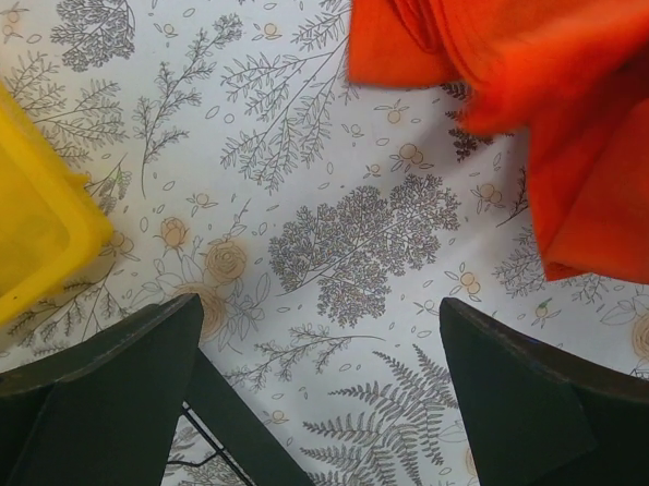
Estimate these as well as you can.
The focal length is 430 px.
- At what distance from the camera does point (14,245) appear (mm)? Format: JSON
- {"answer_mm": 281}
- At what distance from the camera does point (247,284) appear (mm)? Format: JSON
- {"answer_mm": 290}
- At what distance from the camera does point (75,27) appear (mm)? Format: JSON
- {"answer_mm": 272}
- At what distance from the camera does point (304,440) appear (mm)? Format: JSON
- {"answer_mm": 301}
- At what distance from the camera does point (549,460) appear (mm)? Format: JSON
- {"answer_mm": 78}
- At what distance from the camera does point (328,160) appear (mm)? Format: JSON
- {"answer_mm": 284}
